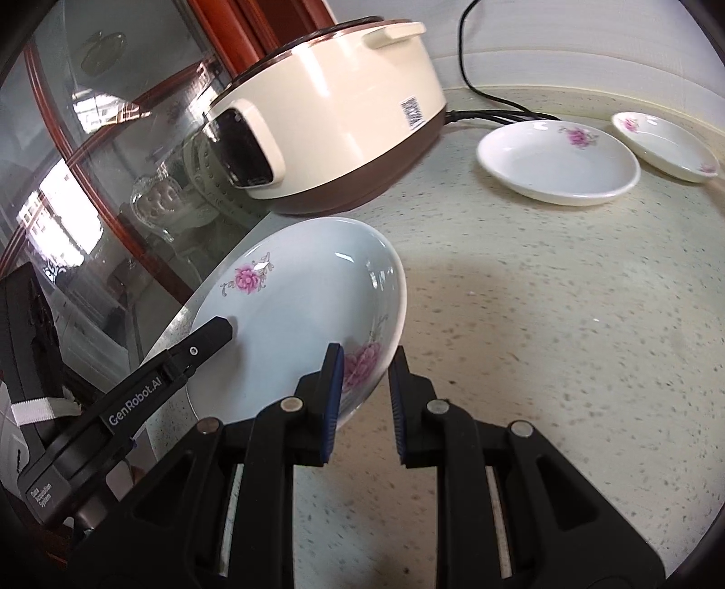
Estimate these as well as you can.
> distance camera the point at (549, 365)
0.108 meters
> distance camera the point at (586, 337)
0.106 meters
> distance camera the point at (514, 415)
0.101 meters
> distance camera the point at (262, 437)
0.062 meters
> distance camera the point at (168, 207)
0.393 meters
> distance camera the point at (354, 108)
0.219 meters
